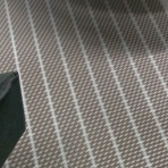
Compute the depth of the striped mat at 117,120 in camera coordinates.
128 millimetres
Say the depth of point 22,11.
164 millimetres
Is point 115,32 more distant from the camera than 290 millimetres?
No
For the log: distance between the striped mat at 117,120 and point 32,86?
50 millimetres
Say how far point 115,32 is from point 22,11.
61 millimetres
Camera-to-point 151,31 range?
156 millimetres
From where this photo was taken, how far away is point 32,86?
139 millimetres
